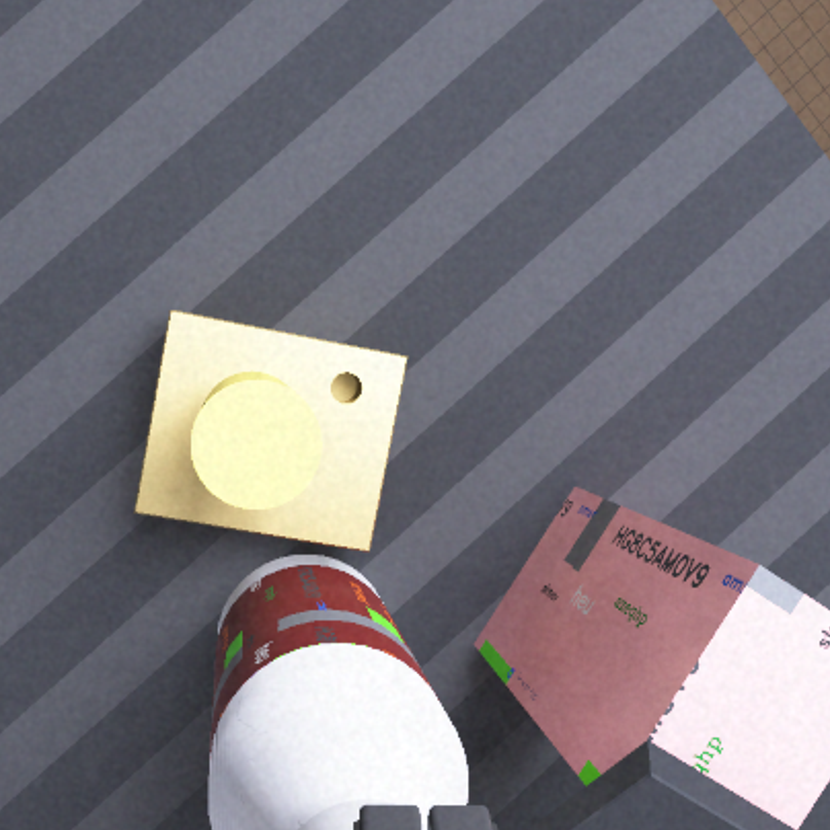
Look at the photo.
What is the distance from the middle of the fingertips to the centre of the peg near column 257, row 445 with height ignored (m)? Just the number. 0.04
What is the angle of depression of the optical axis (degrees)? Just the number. 79
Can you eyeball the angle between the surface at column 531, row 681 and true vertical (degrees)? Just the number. 0
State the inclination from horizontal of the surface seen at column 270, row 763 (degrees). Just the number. 66
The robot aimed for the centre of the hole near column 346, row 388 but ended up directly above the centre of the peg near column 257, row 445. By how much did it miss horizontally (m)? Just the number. 0.03
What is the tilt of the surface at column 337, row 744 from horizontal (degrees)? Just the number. 66
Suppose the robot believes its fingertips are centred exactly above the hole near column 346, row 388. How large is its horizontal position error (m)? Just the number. 0.04
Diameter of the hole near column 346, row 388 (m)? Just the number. 0.01
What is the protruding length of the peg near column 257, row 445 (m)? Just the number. 0.06
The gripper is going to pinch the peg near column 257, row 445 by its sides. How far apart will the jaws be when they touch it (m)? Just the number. 0.03
